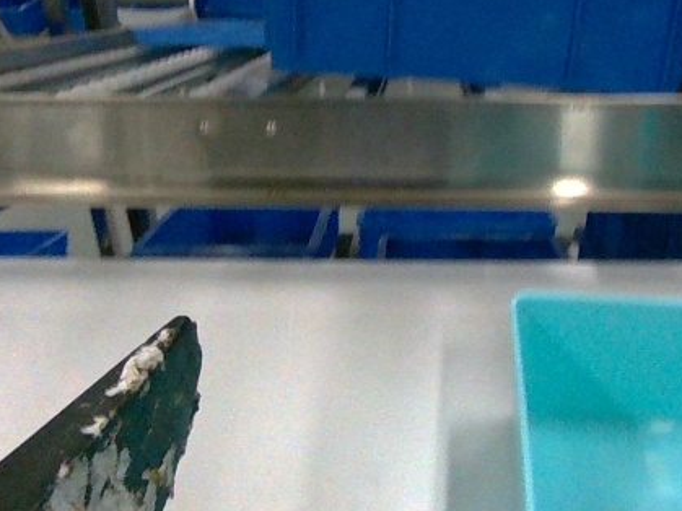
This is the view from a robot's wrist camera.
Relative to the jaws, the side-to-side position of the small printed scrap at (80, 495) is 4.5 centimeters left.
